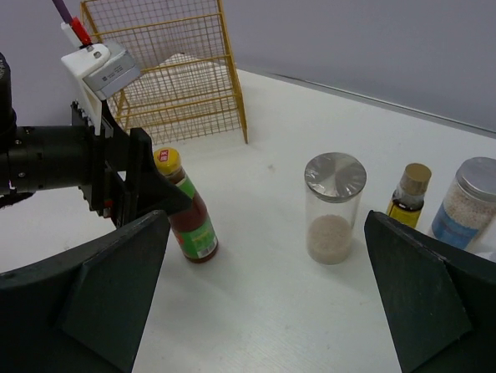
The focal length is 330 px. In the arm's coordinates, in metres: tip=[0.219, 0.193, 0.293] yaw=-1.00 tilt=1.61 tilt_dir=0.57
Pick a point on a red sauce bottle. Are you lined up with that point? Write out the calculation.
Red sauce bottle: at (189, 218)
Going straight down, the gripper lands at: (288, 372)
Offset right in the image ~ -0.113 m
Offset up in the image ~ 0.146 m
Image right, in the arm's axes = (cos(yaw), sin(yaw)) = (cos(-1.00), sin(-1.00)) = (0.540, -0.841)
Image up, in the arm's axes = (-sin(yaw), cos(yaw)) = (0.841, 0.540)
Move = offset right * image right + offset up * image up = -0.113 * (0.540, -0.841) + 0.146 * (0.841, 0.540) = (0.062, 0.174) m
New position = tip + move = (0.219, 0.193) + (0.062, 0.174) = (0.281, 0.367) m
Length of the move = sqrt(0.062**2 + 0.174**2) = 0.185 m
Lined up (within 0.02 m)? 0.185 >= 0.02, so no
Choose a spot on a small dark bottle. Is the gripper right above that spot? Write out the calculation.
Small dark bottle: at (409, 196)
Going straight down, the gripper lands at: (288, 372)
Offset right in the image ~ 0.147 m
Offset up in the image ~ 0.147 m
Image right, in the arm's axes = (cos(yaw), sin(yaw)) = (cos(-1.00), sin(-1.00)) = (0.540, -0.841)
Image up, in the arm's axes = (-sin(yaw), cos(yaw)) = (0.841, 0.540)
Move = offset right * image right + offset up * image up = 0.147 * (0.540, -0.841) + 0.147 * (0.841, 0.540) = (0.203, -0.044) m
New position = tip + move = (0.219, 0.193) + (0.203, -0.044) = (0.422, 0.149) m
Length of the move = sqrt(0.203**2 + (-0.044)**2) = 0.208 m
Lined up (within 0.02 m)? 0.208 >= 0.02, so no
